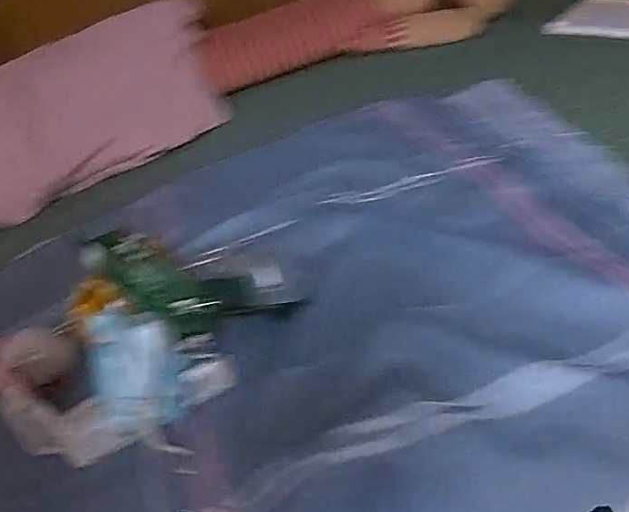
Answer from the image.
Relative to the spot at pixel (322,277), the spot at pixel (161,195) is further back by 28.6 centimetres.
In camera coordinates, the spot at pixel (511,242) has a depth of 43.9 centimetres.
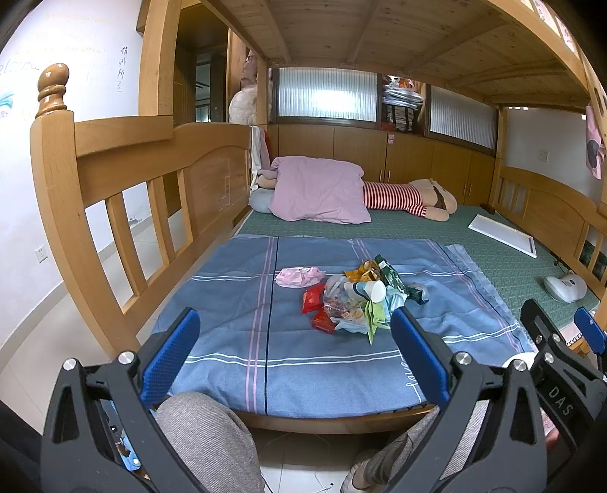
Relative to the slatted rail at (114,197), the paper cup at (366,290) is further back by 16.7 centimetres.
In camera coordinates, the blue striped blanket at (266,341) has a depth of 47.2 centimetres.
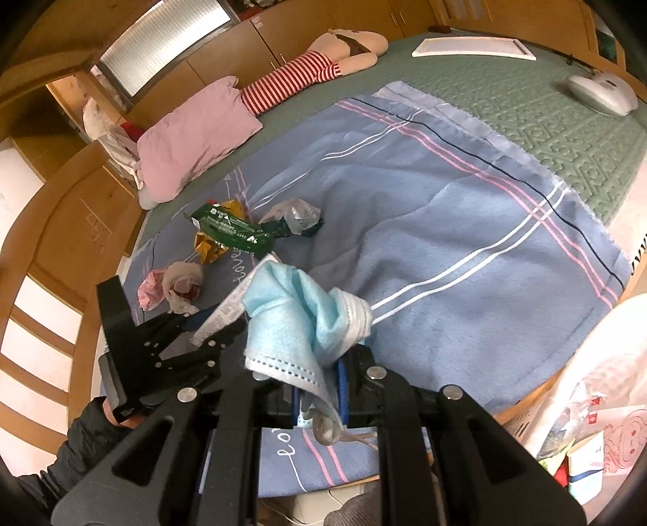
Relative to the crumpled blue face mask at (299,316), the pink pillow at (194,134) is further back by 64.4 centimetres.
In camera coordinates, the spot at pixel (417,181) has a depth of 30.2 centimetres.
